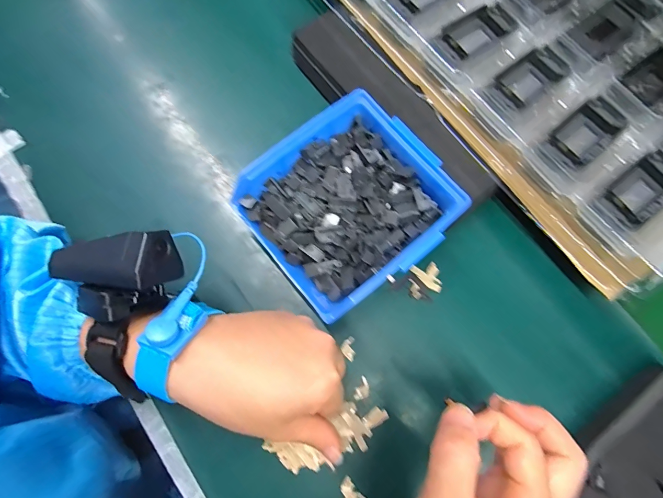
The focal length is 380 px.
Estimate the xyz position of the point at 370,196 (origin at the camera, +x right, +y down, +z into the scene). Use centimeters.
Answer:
(3.1, -4.1, 29.7)

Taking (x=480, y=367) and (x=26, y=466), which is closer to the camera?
(x=26, y=466)

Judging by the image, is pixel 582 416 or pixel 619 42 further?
pixel 619 42

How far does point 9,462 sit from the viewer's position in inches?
7.76

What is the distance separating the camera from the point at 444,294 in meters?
0.318

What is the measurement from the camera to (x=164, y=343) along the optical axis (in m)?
0.195

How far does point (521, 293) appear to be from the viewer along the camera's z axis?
0.323 metres

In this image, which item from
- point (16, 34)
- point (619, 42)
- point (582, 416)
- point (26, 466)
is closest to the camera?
point (26, 466)

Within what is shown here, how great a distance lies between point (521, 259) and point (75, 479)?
1.167ft

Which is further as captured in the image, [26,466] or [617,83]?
[617,83]

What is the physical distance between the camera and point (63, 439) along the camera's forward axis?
0.233 metres

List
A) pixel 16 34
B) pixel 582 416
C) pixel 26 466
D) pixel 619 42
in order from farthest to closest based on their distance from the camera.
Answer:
pixel 16 34 > pixel 619 42 > pixel 582 416 > pixel 26 466

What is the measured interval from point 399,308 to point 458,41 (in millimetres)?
228

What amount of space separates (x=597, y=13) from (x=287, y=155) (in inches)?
11.85

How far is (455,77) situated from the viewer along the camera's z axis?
0.981ft

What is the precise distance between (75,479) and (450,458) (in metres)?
0.217

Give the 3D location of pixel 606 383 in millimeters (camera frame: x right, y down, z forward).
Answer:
(214, 105, 294)

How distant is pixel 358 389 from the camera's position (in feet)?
0.964

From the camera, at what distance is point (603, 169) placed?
0.281 meters

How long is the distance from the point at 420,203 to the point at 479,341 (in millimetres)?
128

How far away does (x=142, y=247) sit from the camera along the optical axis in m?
0.191

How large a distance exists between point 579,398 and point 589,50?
0.932 feet

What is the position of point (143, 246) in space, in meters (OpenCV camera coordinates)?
(-0.096, -0.001, 0.192)
